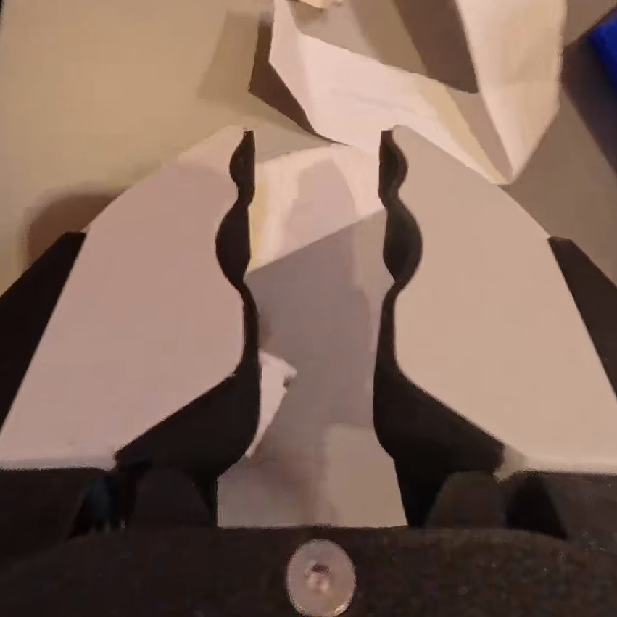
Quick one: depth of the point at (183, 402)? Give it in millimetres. 72 millimetres
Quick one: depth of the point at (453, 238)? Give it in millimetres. 93 millimetres
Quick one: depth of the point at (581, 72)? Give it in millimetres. 208 millimetres
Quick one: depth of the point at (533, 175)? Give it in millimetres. 210 millimetres
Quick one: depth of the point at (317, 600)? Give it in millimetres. 62 millimetres
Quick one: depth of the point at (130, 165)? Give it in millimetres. 164 millimetres
